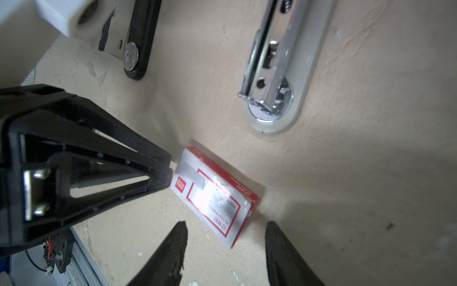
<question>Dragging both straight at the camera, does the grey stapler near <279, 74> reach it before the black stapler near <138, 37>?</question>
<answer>Yes.</answer>
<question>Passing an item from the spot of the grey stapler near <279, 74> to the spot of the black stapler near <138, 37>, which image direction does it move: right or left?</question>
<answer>Left.</answer>
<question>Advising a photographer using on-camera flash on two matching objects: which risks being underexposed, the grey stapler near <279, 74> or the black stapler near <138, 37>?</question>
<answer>The black stapler.</answer>
